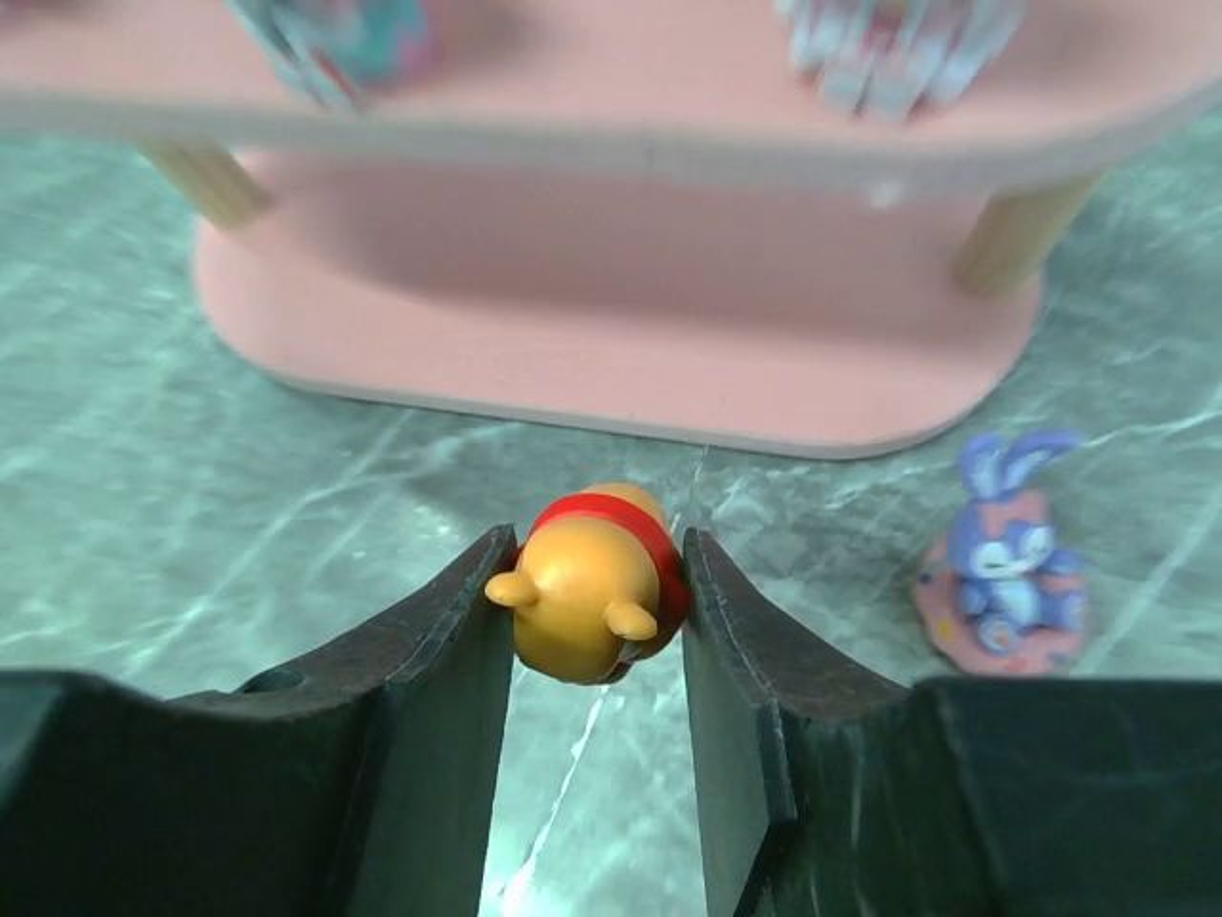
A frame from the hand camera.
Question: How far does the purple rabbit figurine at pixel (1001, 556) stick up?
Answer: It's 76 mm tall.

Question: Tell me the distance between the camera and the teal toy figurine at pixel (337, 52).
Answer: 156 mm.

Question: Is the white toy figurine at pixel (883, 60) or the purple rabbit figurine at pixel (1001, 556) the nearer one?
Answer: The white toy figurine is closer.

